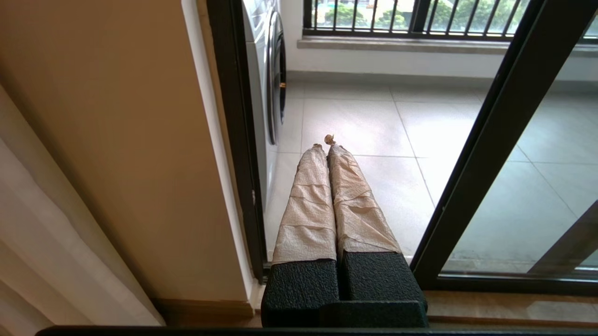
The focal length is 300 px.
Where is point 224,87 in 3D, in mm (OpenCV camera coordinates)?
(-128, -146, 523)

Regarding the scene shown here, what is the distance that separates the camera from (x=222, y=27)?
17.95 inches

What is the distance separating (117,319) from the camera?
2.204 feet

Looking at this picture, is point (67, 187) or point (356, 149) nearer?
point (67, 187)

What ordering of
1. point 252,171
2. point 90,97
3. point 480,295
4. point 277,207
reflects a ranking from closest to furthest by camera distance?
point 90,97 → point 252,171 → point 480,295 → point 277,207

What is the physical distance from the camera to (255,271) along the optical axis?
0.93 meters

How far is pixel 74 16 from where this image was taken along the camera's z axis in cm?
39.7

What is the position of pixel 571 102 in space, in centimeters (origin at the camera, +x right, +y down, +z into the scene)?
(51.6, -13.2, 56.4)

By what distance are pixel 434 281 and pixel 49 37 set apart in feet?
3.50

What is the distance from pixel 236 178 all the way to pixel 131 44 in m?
0.33

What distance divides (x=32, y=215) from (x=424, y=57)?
2091mm

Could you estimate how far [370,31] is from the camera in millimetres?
2003

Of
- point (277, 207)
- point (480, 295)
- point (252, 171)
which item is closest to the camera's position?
point (252, 171)

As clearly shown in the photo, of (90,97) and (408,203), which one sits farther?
(408,203)

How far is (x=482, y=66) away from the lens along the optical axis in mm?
1949

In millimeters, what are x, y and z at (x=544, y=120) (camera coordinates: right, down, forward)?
(488, -103, 590)

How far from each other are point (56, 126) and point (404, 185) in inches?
49.90

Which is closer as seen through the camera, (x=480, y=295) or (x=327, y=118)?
(x=480, y=295)

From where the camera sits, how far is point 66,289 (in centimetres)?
54.4

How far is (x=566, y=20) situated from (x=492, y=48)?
5.648ft

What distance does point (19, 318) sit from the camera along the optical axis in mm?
536

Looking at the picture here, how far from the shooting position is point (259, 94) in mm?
869

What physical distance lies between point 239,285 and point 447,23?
1.98m
